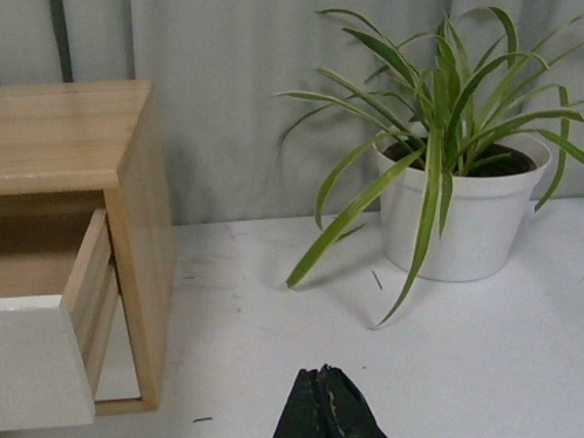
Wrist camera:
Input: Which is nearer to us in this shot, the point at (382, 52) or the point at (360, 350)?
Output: the point at (360, 350)
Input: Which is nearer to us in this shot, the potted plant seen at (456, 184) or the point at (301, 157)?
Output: the potted plant seen at (456, 184)
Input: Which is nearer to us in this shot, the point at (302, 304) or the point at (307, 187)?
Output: the point at (302, 304)
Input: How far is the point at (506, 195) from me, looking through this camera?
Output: ~54.6 cm
